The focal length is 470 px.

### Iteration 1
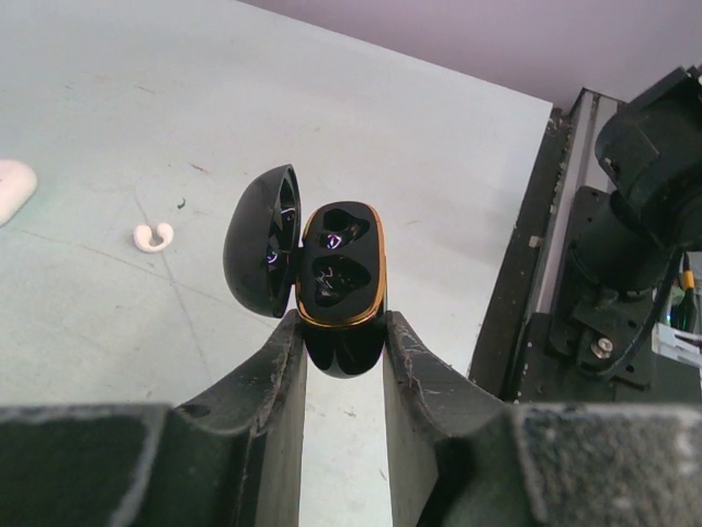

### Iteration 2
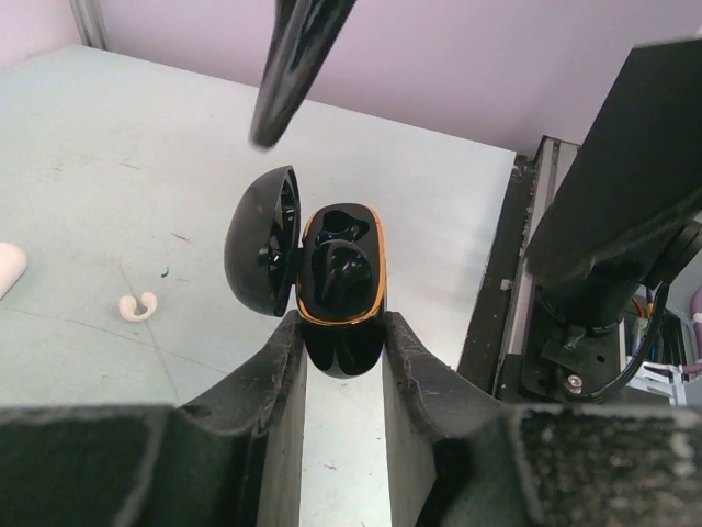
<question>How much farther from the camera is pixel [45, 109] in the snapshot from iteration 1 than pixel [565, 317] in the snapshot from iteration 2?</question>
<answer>77 millimetres.</answer>
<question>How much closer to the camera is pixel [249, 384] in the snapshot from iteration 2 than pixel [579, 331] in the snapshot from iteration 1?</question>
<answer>239 millimetres.</answer>
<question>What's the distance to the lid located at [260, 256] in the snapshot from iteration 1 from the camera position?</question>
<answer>109 millimetres.</answer>
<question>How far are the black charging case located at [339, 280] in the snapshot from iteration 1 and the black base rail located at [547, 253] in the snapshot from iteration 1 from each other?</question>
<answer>314 millimetres.</answer>
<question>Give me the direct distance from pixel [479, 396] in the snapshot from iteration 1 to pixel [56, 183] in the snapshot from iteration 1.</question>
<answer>403 millimetres.</answer>
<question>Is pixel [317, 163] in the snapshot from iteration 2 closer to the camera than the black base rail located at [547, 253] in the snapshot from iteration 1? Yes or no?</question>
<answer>No.</answer>
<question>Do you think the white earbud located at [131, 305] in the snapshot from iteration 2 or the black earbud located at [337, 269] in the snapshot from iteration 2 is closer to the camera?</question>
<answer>The black earbud.</answer>
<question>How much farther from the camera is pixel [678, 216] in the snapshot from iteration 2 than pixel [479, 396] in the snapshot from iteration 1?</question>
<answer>31 millimetres.</answer>
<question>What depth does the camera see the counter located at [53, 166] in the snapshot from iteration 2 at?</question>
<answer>499 millimetres.</answer>
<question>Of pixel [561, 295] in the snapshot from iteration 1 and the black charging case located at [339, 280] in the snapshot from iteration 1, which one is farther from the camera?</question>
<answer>Pixel [561, 295] in the snapshot from iteration 1.</answer>
